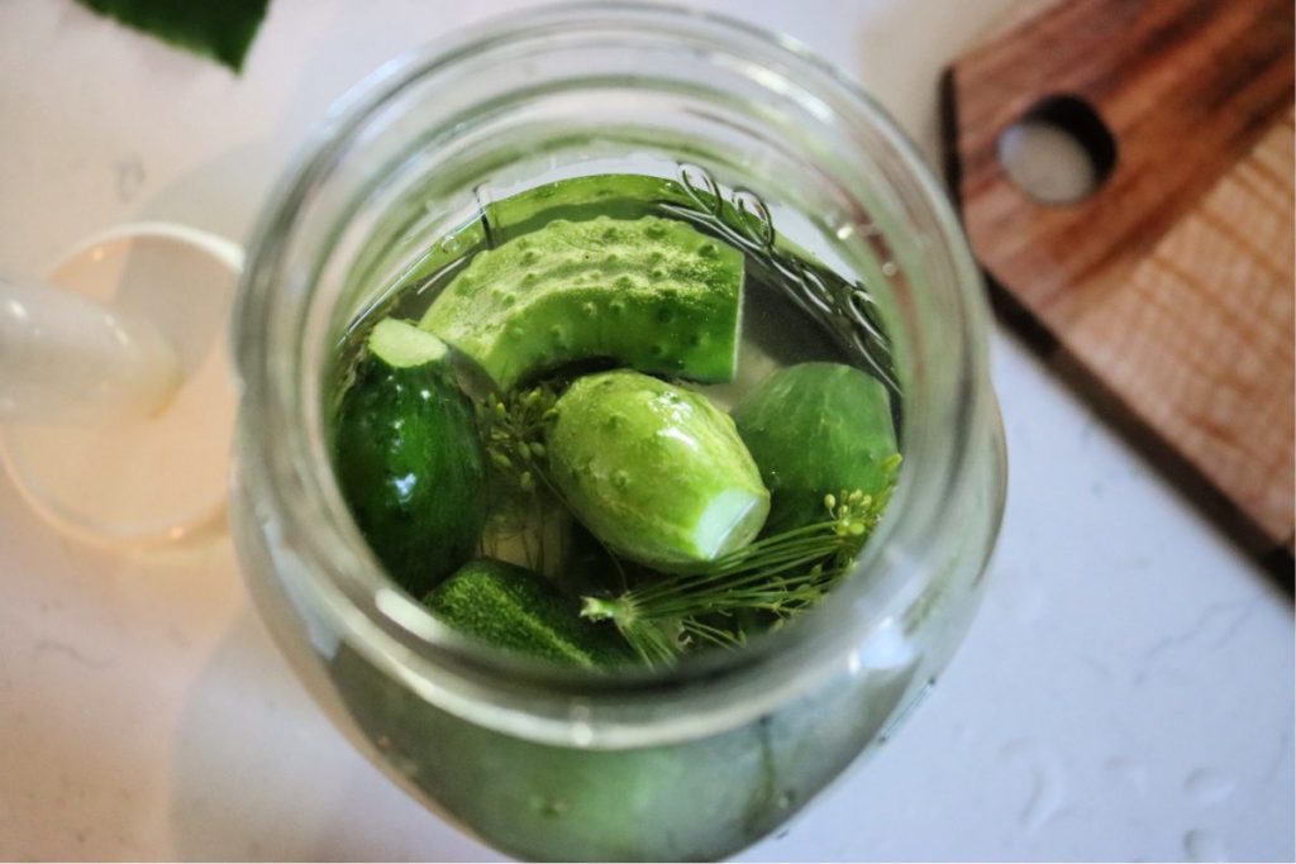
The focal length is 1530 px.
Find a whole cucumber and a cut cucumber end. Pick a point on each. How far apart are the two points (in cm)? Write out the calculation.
Whole cucumber: at (411, 456), depth ≈ 24.2 cm
Cut cucumber end: at (405, 344), depth ≈ 24.6 cm
Gap in the image plane ≈ 1.8 cm
Depth gap = 24.6 - 24.2 = 0.4 cm
Straight-line distance = √(gap in the image plane² + depth gap²) = √(1.8² + 0.4²) = 1.8 cm
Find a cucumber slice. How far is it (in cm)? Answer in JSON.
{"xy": [599, 300], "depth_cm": 25.9}
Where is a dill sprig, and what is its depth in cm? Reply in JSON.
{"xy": [744, 582], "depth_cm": 24.8}
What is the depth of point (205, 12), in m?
0.39
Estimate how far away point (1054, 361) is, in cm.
37.3
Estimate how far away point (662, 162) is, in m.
0.28
